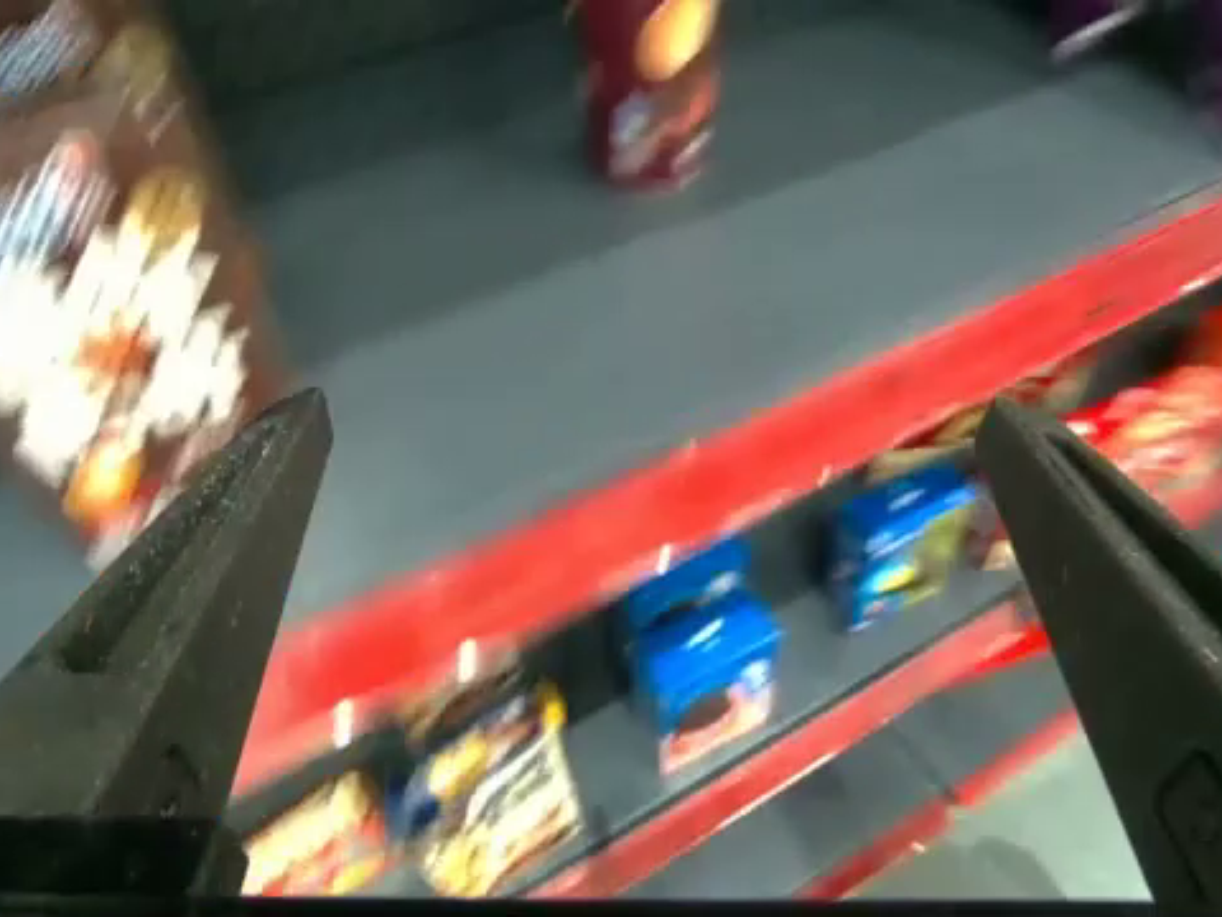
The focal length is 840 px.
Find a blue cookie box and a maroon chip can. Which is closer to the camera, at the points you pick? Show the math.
Blue cookie box: at (884, 518), depth ≈ 63.0 cm
Maroon chip can: at (658, 128), depth ≈ 41.8 cm
Comparison: 41.8 < 63.0
Closer: maroon chip can
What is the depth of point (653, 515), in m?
0.32
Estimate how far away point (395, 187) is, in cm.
45.6
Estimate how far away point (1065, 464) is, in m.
0.11
